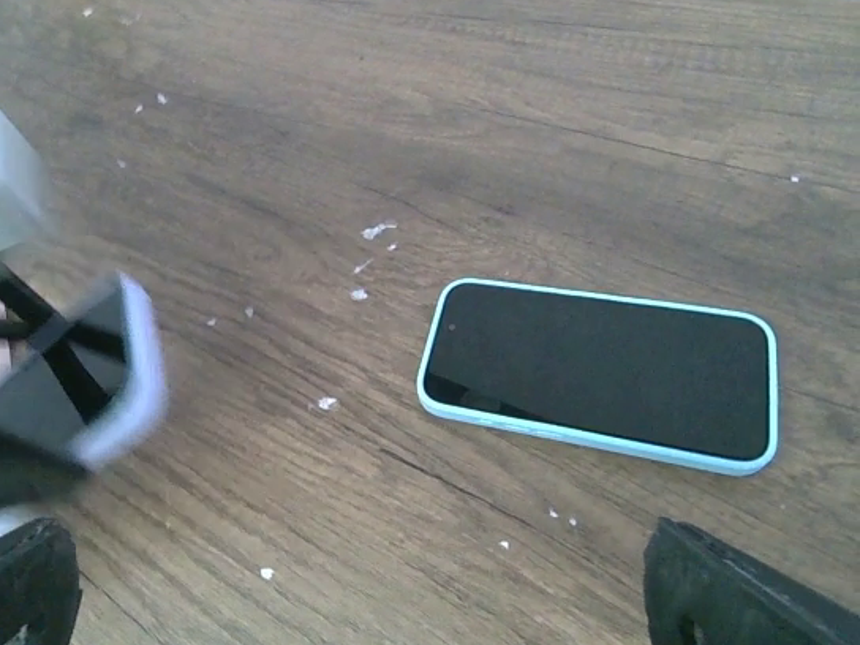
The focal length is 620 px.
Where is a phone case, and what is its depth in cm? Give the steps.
Location: (623, 446)
Endpoints: (429, 332), (776, 402)
Apparent size = sqrt((776 - 429)**2 + (402 - 332)**2) = 354 px
True size ~ 15.1 cm
Depth = focal length * true size / apparent size = 620 * 15.1 / 354 = 26.4 cm
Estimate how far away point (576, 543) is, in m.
0.255
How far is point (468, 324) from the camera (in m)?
0.305
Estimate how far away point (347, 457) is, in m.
0.296
